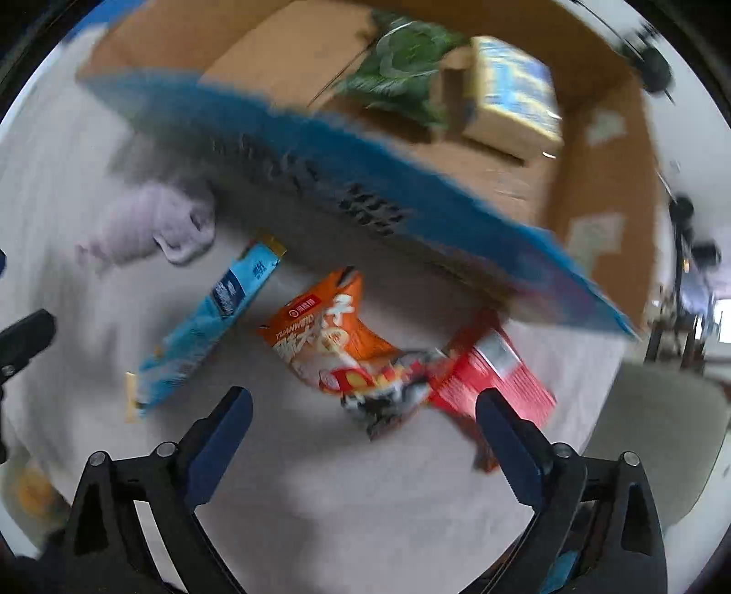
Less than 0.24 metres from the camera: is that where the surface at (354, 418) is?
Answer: Yes
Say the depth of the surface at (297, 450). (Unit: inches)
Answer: ~7.0 inches
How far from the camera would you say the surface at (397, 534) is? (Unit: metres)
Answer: ~0.185 metres
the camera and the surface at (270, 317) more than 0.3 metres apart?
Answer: No
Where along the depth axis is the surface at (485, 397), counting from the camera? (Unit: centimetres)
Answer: ~9.3 centimetres
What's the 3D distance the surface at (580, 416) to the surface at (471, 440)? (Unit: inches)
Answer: ~5.1 inches
